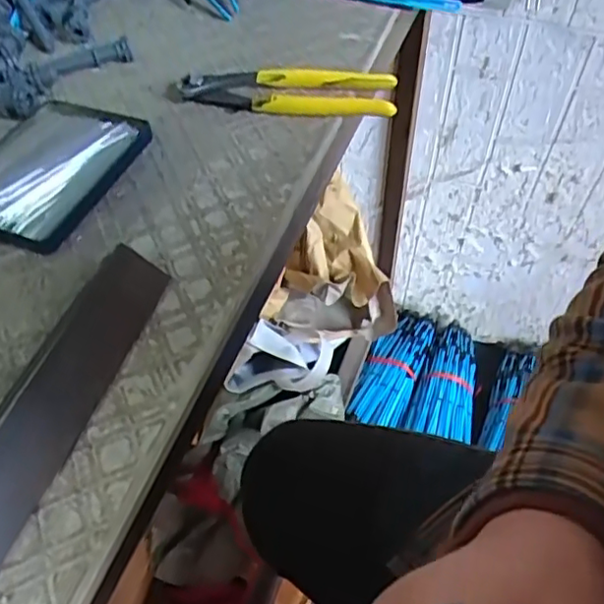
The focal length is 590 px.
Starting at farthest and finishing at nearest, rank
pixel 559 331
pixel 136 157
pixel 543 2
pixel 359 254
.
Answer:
pixel 359 254 > pixel 543 2 > pixel 136 157 > pixel 559 331

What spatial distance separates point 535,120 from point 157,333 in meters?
0.685

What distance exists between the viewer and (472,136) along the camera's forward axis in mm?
865

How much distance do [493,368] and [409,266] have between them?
0.967 ft

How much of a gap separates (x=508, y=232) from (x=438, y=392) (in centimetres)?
30.2

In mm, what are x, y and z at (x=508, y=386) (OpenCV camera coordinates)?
(377, 154, 1079)

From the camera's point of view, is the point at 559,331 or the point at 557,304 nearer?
the point at 559,331

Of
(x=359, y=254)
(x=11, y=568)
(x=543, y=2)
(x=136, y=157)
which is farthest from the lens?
(x=359, y=254)

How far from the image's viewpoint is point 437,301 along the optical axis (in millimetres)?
1177

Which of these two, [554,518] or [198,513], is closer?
[554,518]

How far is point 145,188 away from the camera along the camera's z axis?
405 mm

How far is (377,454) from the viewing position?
52.0 cm

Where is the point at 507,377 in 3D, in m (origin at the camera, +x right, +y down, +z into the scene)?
(0.382, 0.140, 1.098)

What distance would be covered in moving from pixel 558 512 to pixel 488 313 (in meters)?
0.977

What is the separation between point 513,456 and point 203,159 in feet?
0.959

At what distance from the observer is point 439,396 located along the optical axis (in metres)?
1.043

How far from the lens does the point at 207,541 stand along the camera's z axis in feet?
2.955

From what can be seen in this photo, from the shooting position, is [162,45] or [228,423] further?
[228,423]

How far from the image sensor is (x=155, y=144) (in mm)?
429

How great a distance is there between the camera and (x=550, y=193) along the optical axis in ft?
2.918

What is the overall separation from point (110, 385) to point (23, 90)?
0.892ft

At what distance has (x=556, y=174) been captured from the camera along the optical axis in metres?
0.861

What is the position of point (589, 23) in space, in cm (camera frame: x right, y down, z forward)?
(34.0, -33.0, 69.7)
